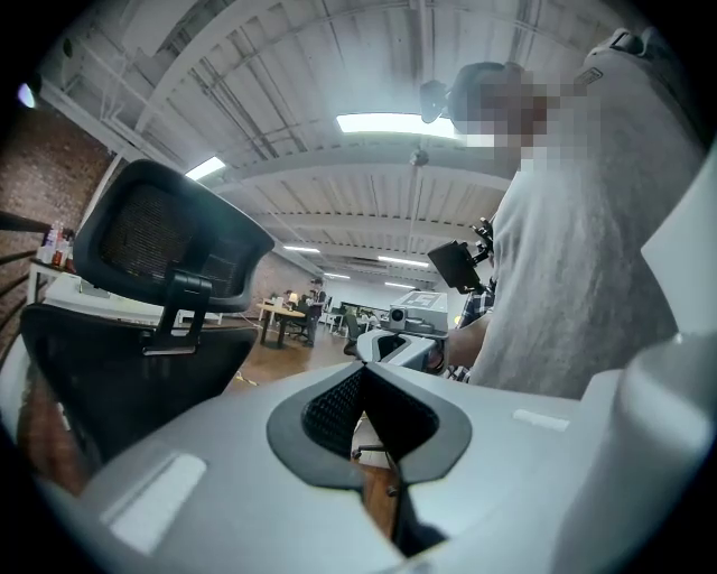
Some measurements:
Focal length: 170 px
camera range to the surface at 418,211 - 9 feet
the surface at 350,306 farther than the surface at 282,224 by - 4 feet
farther target (the surface at 325,172, the surface at 366,251) - The surface at 366,251
the surface at 319,276 camera depth - 18 feet
depth at the surface at 485,194 - 7 feet
distance the surface at 319,276 to the surface at 366,251 - 6 feet
